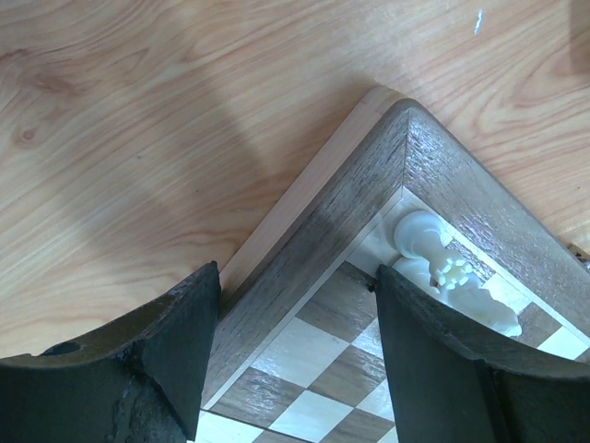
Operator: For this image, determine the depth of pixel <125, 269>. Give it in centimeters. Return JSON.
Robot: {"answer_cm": 15.6}
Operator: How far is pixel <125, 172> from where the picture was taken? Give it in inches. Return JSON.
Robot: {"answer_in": 5.4}
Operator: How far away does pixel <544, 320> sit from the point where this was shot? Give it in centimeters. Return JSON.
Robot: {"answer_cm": 18.3}
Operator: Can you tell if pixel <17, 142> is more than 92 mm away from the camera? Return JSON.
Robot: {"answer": true}
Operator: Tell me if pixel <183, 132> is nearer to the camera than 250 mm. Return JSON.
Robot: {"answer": true}
